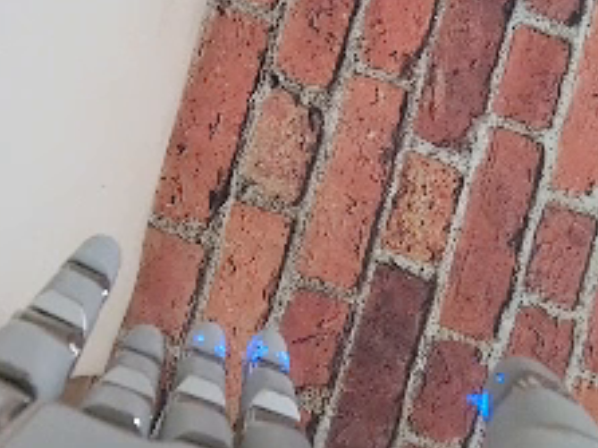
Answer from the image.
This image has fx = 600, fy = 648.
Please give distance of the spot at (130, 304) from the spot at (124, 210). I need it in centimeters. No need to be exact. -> 12cm
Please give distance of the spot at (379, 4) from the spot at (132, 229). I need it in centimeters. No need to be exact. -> 31cm
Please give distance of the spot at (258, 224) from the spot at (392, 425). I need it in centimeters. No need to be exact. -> 20cm
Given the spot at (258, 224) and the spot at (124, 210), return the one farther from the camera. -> the spot at (258, 224)
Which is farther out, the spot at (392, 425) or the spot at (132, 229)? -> the spot at (392, 425)
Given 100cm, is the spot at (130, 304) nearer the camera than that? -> yep
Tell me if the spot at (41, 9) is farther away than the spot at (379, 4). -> nope
